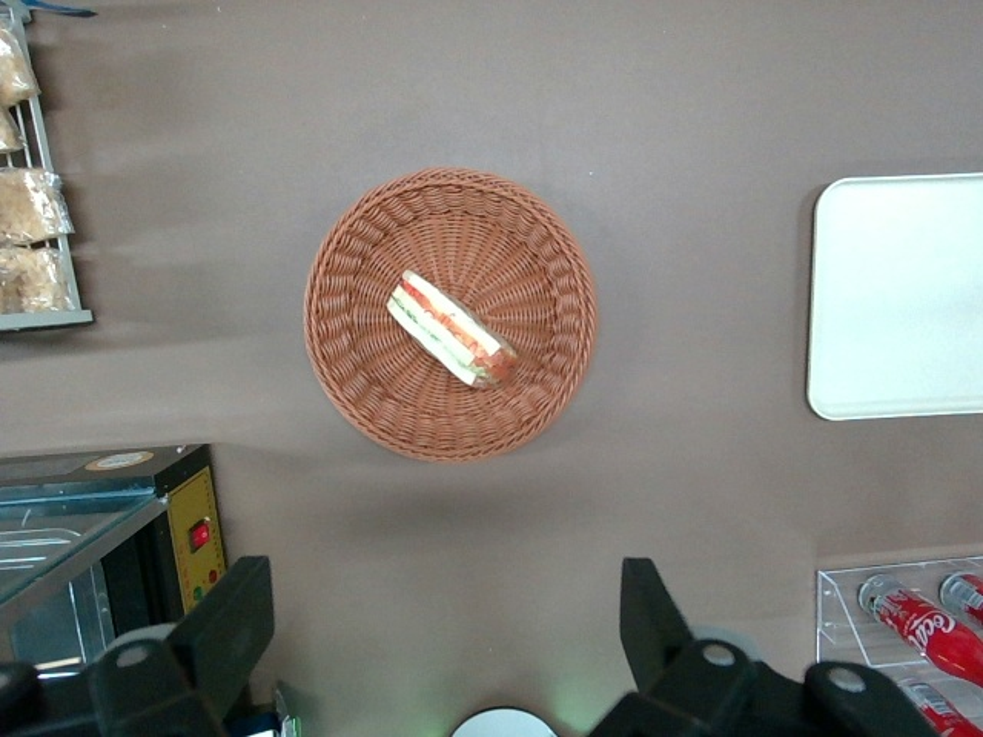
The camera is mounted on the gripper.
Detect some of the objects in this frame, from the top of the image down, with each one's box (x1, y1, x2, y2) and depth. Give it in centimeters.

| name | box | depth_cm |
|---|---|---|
| gray metal rack | [0, 6, 94, 332] | 58.9 |
| round wicker basket | [304, 169, 596, 462] | 62.2 |
| white rectangular tray | [808, 174, 983, 421] | 65.8 |
| packaged bread | [0, 246, 75, 313] | 58.4 |
| wrapped sandwich | [387, 270, 518, 388] | 53.5 |
| black toaster oven | [0, 445, 226, 677] | 47.5 |
| red Coca-Cola bottle | [859, 574, 983, 686] | 60.0 |

